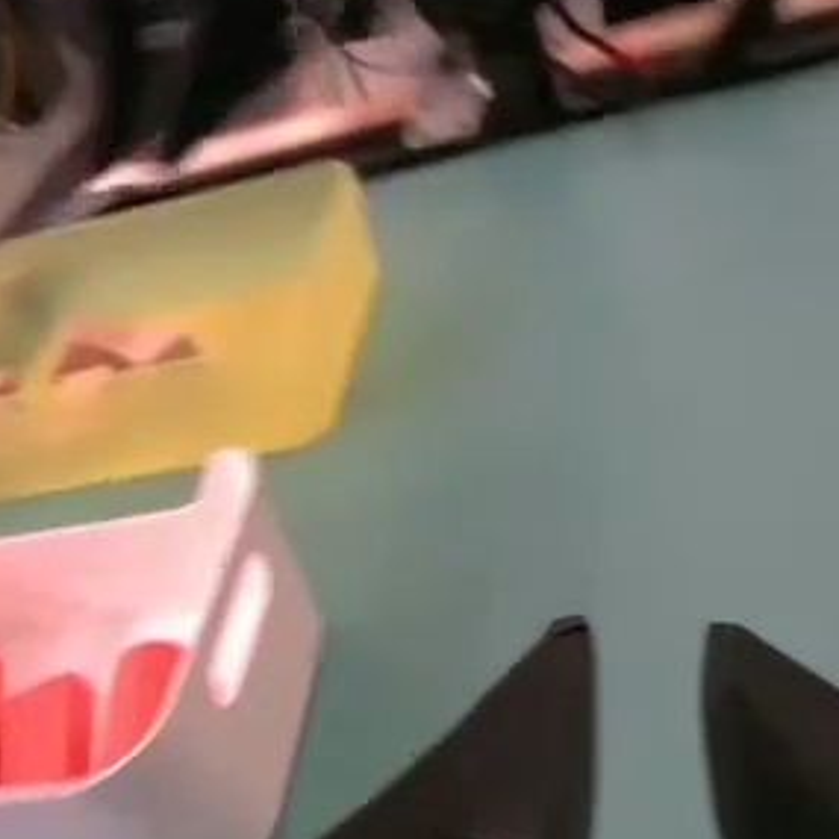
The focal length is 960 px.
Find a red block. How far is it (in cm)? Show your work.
Location: (42, 710)
Edges: (1, 730), (89, 730)
Span in pixels = 89 - 1 = 88 px
Physical span ~ 3.4 cm
Depth = focal length * physical span / span in pixels = 960 * 3.4 / 88 = 37.1 cm
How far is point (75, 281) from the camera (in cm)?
62.3
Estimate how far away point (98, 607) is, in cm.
41.2
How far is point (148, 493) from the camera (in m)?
0.488
